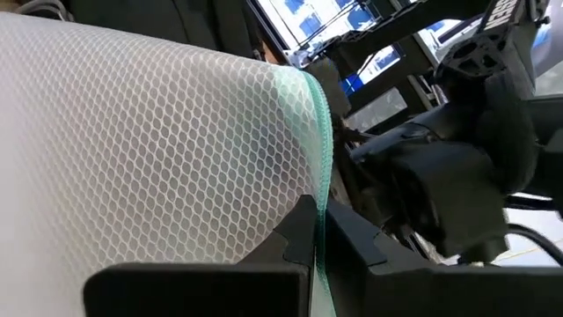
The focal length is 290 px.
From where the picture was taken, the surface at <498, 158> is about 0.166m away.
The distance of the surface at <357, 185> from the surface at <227, 75> is about 0.118m.
Taking depth into account, the surface at <318, 142> and the surface at <547, 166> are 0.155m apart.
Along the optical axis, the surface at <357, 185> is offset behind the surface at <349, 262> by 0.131m.
From the camera's viewpoint, the closer of the surface at <12, 146> and the surface at <547, 166> is the surface at <12, 146>.
The surface at <227, 75> sits 0.119m from the camera.
The straight-line distance between the surface at <349, 262> and the surface at <12, 146> is 0.151m.
The scene depth at the surface at <318, 142> is 0.110m.
